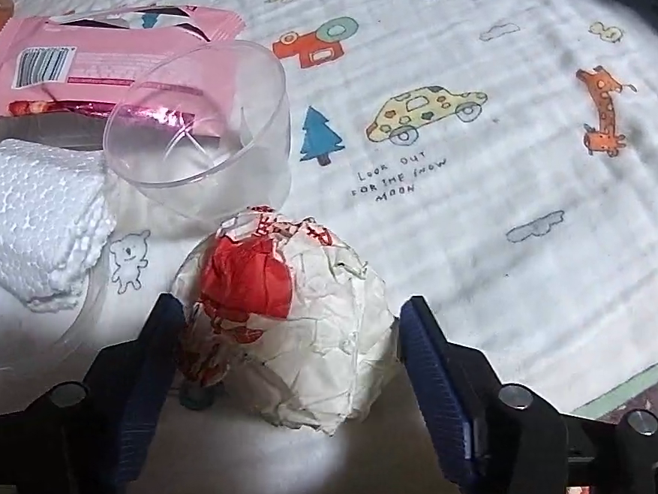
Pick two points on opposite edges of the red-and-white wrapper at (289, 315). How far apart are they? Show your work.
Actual size ≈ 4.8 cm
Opposite edges: (244, 404), (333, 233)
Apparent size = √((333 − 244)² + (404 − 233)²) = 193 px
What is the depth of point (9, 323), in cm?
14.6
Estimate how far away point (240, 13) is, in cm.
25.8
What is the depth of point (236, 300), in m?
0.101
